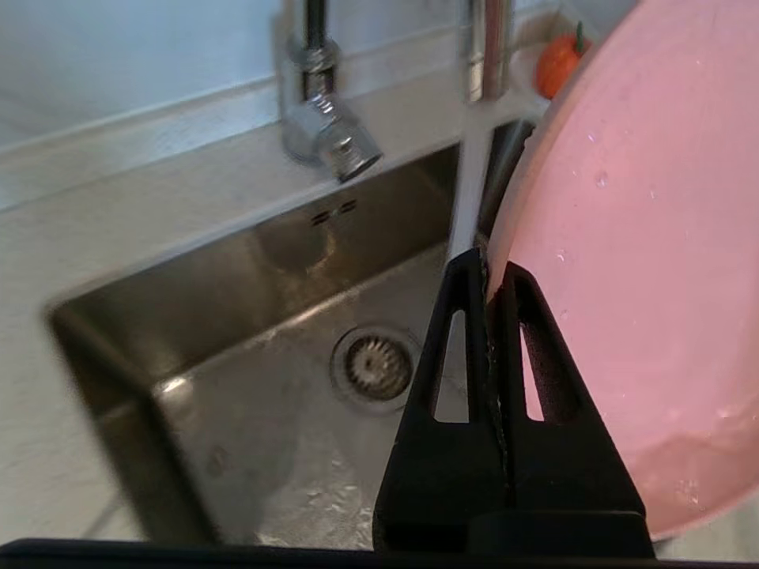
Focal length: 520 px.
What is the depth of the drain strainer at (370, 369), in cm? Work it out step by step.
Physical size ≈ 10.9 cm
Opposite edges: (360, 405), (384, 326)
Size in pixels = sqrt((384 - 360)^2 + (405 - 326)^2) = 83 px
Distance from the camera = focal length * physical size / size in pixels = 520 * 10.9 / 83 = 68.3 cm
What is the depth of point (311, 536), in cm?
56.2
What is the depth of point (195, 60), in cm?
42.1
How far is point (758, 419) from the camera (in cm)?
20.2
